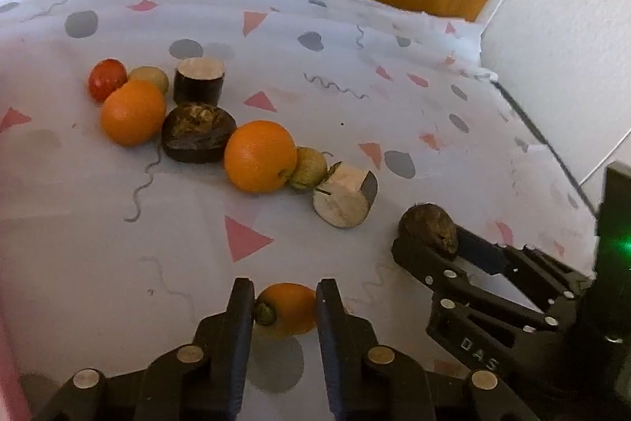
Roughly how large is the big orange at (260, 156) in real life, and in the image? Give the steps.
Actual span ≈ 3.9 cm
Edges: (260, 119), (260, 192)
Apparent span = 192 - 119 = 73 px
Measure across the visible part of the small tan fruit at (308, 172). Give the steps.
Actual span ≈ 2.5 cm
Edges: (304, 190), (314, 149)
Apparent span = √((314 - 304)² + (190 - 149)²) = 42 px
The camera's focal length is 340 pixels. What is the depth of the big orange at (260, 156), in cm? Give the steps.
Distance from the camera = focal length · actual span / apparent span = 340 · 3.9 / 73 = 18.2 cm
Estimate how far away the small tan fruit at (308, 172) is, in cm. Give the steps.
Distance from the camera = focal length · actual span / apparent span = 340 · 2.5 / 42 = 20.2 cm
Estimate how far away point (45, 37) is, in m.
0.216
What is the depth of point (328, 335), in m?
0.089
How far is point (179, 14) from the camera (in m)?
0.268
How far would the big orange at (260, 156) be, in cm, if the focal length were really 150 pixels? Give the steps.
Distance from the camera = focal length · actual span / apparent span = 150 · 3.9 / 73 = 8.0 cm
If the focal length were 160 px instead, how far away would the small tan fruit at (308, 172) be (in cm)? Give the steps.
Distance from the camera = focal length · actual span / apparent span = 160 · 2.5 / 42 = 9.5 cm
